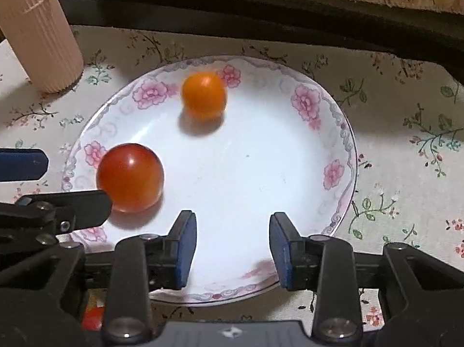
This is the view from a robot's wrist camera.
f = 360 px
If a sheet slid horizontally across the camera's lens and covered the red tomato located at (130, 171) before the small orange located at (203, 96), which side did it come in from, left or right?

Left.

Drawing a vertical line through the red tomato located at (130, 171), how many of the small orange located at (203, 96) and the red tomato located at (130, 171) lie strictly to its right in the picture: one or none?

One.

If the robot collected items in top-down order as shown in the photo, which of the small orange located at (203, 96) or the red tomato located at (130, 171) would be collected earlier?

The small orange.

